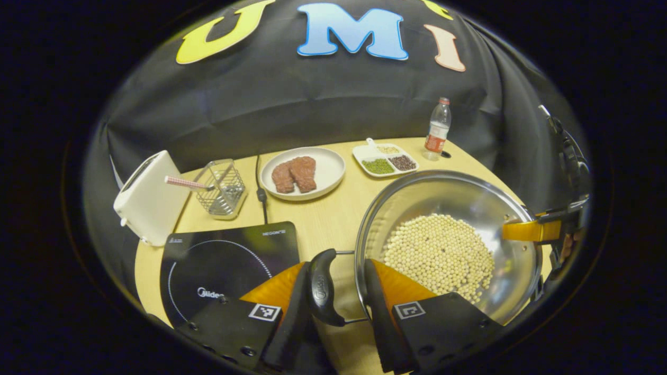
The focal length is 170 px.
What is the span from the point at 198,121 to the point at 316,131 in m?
0.422

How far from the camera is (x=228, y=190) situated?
332 millimetres

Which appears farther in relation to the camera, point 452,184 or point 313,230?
point 313,230

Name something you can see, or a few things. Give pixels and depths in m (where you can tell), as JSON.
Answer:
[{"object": "power cable", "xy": [260, 192]}, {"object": "steel pot", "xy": [446, 197], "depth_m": 0.232}, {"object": "wire basket", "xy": [223, 186]}, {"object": "white toaster", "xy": [146, 200]}, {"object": "water bottle", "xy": [438, 128]}, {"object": "black induction cooktop", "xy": [223, 261], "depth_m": 0.192}]

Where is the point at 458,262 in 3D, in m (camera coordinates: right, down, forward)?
(0.184, 0.125, 0.175)

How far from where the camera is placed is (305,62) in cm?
36.5

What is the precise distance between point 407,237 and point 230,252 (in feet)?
0.879

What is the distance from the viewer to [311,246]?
0.281 metres

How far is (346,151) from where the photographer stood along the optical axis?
1.792 ft

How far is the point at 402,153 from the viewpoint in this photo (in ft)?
1.634

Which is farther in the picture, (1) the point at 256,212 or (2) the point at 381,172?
(2) the point at 381,172

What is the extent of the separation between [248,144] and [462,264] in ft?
2.170

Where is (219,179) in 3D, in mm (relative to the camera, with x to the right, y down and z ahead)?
(-221, -19, 276)

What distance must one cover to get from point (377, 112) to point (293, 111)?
11.31 inches

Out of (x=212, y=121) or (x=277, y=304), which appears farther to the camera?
(x=212, y=121)

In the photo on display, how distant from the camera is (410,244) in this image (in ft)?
0.694

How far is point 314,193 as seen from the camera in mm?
351

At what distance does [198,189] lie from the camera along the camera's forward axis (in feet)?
0.858
